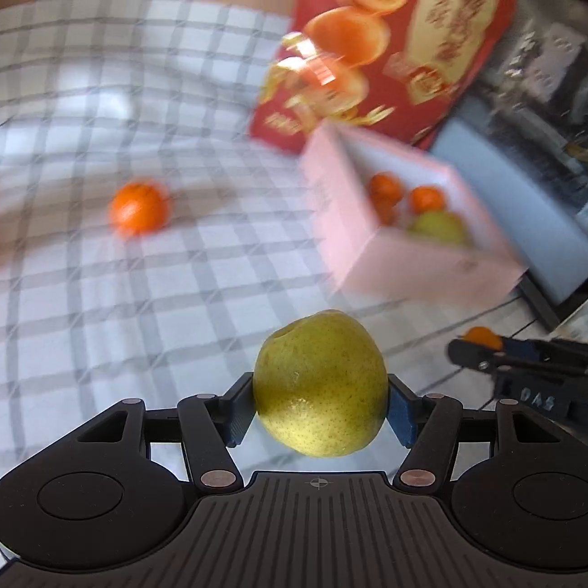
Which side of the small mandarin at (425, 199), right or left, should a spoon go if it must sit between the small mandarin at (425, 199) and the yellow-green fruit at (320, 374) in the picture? Left
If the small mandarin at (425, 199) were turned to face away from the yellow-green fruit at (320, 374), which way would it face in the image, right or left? Right
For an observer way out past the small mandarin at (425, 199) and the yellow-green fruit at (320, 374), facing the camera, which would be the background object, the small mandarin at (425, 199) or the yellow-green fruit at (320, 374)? The yellow-green fruit
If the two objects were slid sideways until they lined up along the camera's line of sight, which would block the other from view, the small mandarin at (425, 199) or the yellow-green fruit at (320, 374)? The yellow-green fruit
